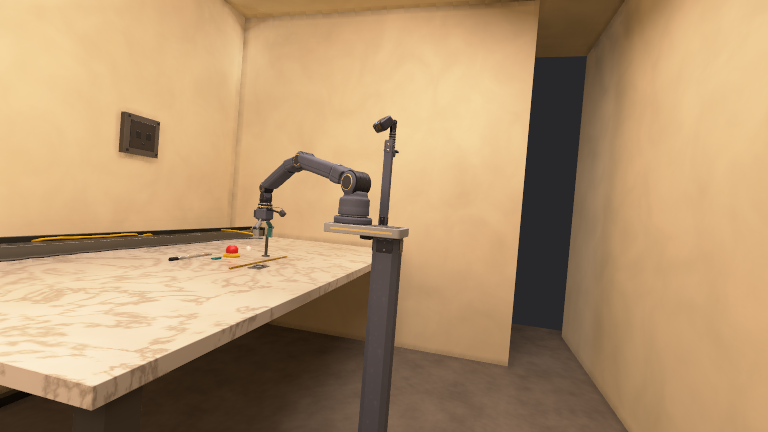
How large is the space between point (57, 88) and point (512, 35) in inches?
108.09

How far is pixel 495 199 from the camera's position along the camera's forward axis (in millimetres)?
2613

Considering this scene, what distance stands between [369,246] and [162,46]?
6.426ft

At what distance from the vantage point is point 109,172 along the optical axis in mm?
2102

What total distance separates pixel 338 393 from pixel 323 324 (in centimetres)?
95.4

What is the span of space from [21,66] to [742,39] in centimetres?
295.6

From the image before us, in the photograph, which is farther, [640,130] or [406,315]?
[406,315]

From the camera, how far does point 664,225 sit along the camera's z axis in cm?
169.4

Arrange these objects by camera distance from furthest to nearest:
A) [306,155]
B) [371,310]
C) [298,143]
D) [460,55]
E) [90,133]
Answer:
[298,143] > [460,55] > [90,133] > [306,155] > [371,310]

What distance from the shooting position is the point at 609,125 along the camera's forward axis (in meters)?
2.562

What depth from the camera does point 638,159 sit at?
2038mm

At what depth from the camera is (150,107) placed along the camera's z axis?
2.324 metres

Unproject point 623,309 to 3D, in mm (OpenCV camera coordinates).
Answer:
(1367, 533, 2066)

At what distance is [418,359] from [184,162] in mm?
2205

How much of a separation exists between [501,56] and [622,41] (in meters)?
0.784

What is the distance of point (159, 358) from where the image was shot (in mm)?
678

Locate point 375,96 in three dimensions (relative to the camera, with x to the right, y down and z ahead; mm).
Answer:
(-67, -937, 2840)

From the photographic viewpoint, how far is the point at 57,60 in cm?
180.3

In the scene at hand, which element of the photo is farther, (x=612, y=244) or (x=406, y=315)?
(x=406, y=315)

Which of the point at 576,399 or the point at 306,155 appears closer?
the point at 306,155

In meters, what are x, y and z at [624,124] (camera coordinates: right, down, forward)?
(1.519, -0.578, 2.288)

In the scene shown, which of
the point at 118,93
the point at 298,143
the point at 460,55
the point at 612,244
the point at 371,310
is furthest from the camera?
the point at 298,143

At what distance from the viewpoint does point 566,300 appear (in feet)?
10.853
